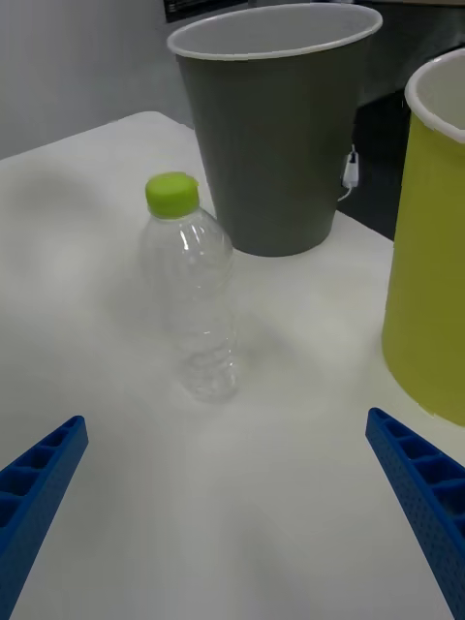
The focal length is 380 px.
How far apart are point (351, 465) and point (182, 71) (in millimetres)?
390

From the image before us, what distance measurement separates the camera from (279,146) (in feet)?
1.212

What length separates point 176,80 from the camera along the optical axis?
178.9 centimetres

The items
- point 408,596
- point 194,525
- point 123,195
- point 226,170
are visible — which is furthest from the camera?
point 123,195

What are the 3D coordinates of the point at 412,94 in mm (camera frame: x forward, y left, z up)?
(221, -108, 129)

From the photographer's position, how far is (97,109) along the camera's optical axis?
5.435 feet

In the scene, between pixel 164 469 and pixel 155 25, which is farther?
pixel 155 25

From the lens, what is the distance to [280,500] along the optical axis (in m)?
0.289

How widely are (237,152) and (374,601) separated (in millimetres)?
386

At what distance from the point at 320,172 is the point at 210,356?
0.235 m

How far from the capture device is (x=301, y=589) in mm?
249

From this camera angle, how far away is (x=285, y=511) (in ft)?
0.931

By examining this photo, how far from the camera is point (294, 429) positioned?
12.89 inches

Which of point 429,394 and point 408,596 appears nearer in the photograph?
point 408,596

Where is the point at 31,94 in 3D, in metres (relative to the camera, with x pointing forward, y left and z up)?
(1.479, 0.774, 0.859)

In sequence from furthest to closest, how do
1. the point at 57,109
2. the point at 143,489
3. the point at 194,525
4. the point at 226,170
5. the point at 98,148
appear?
the point at 57,109 → the point at 98,148 → the point at 226,170 → the point at 143,489 → the point at 194,525

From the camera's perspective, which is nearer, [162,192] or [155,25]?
[162,192]

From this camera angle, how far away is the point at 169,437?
33.6cm

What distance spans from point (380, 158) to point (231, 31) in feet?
6.328

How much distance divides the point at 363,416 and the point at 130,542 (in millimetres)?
212

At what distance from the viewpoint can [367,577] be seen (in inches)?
9.84

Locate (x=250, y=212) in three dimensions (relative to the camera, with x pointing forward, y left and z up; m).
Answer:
(0.443, -0.025, 0.117)

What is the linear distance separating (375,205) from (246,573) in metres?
1.814
